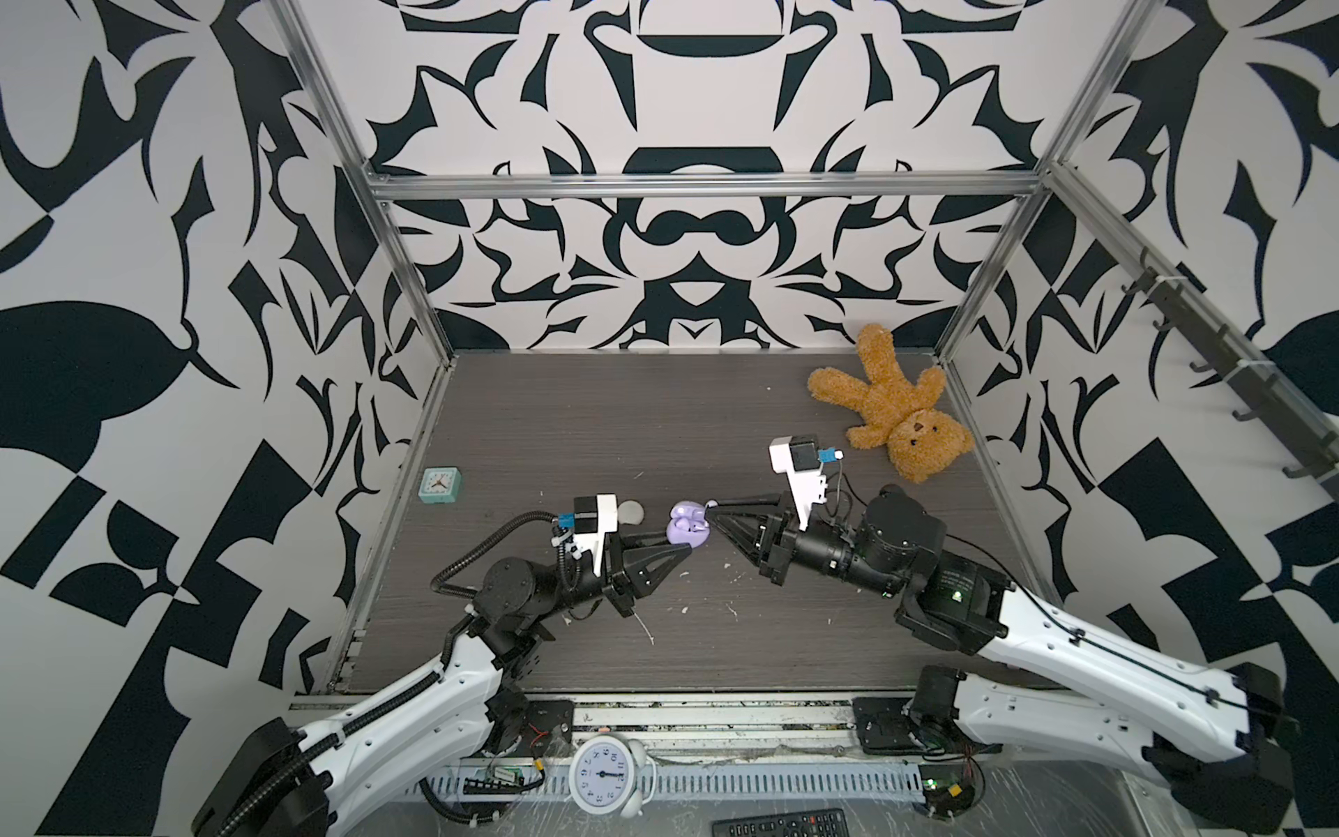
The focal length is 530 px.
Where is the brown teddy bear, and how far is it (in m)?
(924, 443), 0.981 m
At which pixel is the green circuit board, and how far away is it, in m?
(948, 789), 0.716 m
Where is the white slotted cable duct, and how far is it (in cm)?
(672, 780), 72.0 cm
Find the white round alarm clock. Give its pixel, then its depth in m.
(608, 773), 0.697 m
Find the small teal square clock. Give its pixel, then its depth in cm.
(442, 484), 99.0 cm
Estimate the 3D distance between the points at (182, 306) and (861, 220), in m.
1.056
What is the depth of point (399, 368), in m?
1.102
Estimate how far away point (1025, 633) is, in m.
0.466
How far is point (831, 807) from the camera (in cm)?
69.8
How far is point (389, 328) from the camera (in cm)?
106.2
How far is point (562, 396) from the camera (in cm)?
120.0
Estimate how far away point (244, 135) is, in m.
0.703
